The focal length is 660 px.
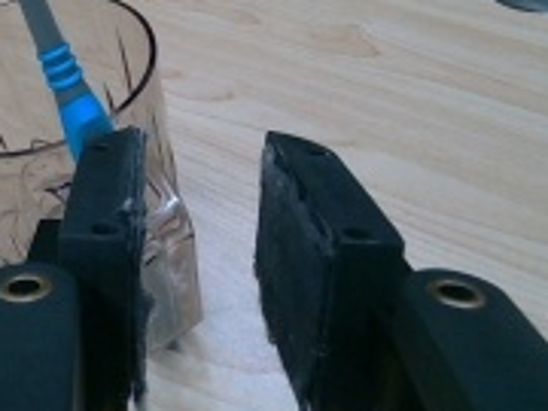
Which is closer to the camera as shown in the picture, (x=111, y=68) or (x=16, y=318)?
(x=16, y=318)

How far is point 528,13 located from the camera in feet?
1.181

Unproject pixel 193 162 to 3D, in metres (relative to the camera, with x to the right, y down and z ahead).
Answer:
(-0.037, -0.019, 0.298)

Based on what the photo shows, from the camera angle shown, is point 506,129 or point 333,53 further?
point 333,53

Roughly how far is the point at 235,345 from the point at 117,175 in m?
0.162

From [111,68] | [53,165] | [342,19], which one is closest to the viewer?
[53,165]

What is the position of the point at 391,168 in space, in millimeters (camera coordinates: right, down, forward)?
(48, -16, 295)

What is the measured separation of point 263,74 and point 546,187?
0.442ft

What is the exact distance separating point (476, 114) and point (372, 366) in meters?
0.250

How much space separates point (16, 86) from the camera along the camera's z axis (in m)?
0.232

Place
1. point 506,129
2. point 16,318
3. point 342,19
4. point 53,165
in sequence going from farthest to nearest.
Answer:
point 342,19 > point 506,129 > point 53,165 > point 16,318

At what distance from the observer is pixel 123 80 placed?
229 mm

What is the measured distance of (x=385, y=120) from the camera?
0.313 meters

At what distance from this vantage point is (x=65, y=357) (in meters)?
0.060

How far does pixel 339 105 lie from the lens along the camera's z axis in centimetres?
32.0

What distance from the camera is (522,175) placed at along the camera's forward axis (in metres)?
0.293

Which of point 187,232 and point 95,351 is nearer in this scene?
point 95,351

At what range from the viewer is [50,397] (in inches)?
2.18

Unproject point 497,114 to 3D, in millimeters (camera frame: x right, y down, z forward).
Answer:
(97, -41, 315)

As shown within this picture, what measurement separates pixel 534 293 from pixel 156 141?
14.8 cm

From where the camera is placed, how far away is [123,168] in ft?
0.300

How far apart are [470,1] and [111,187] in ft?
1.068

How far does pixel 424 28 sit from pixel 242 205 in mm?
147
